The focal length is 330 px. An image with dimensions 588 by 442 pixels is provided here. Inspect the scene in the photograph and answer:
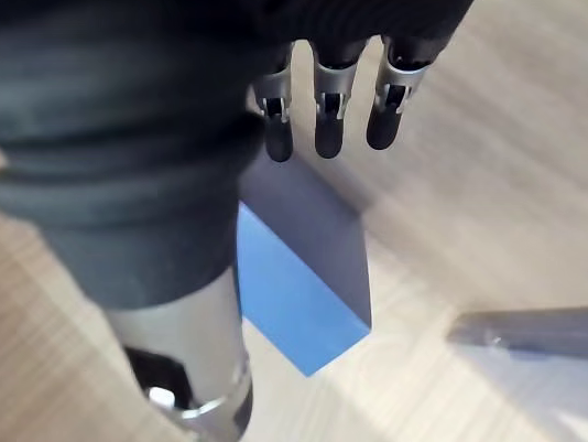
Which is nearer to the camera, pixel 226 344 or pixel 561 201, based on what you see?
pixel 226 344

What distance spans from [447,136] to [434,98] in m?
0.02

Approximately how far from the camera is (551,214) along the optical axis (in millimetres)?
160

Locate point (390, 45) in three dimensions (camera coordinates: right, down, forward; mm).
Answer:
(33, -61, 117)

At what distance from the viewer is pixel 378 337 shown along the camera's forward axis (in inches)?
13.39

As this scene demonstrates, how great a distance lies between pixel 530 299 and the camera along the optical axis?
8.70 inches

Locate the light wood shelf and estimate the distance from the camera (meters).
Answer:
(520, 112), 0.133 meters

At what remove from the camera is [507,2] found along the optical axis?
0.11 meters

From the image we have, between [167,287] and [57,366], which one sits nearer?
[167,287]

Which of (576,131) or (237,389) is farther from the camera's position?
(576,131)

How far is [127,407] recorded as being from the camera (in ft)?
1.04

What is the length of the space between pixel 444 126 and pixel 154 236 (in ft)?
0.50

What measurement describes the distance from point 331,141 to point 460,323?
0.23 m

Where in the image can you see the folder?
[293, 291]

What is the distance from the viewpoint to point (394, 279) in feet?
1.10

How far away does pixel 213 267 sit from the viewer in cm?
6.5

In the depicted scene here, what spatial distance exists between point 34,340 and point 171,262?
37.3 cm

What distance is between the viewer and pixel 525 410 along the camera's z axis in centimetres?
30.8

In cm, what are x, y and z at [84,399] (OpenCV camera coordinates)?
(-20.4, 17.3, 31.6)
